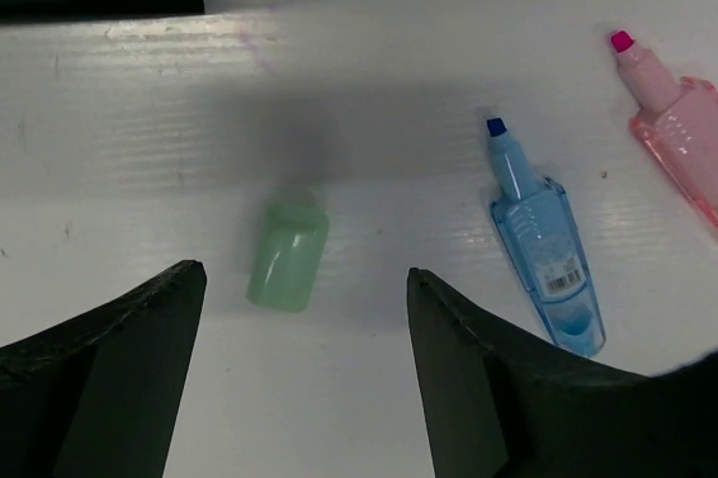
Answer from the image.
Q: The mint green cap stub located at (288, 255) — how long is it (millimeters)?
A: roughly 42 mm
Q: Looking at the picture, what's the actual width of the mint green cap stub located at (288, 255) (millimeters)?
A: roughly 24 mm
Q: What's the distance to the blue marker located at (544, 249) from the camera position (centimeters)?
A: roughly 18.5 cm
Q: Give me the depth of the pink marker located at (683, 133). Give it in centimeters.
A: roughly 17.1 cm
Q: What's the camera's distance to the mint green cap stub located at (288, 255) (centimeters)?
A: roughly 18.2 cm
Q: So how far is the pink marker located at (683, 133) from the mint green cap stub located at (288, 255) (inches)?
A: roughly 5.7 in
